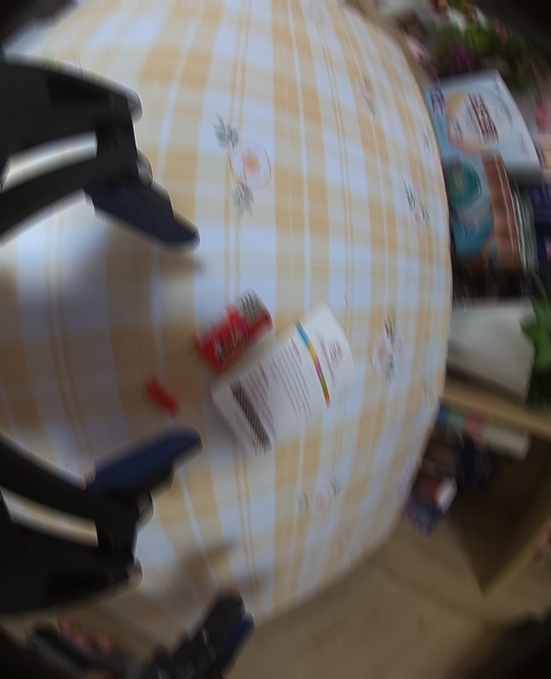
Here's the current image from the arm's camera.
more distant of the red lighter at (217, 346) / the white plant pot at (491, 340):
white plant pot
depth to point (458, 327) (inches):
14.8
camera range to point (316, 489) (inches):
9.4
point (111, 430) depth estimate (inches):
5.0
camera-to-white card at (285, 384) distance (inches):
6.7
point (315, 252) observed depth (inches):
7.2
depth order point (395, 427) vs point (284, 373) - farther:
point (395, 427)
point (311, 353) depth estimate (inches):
7.1
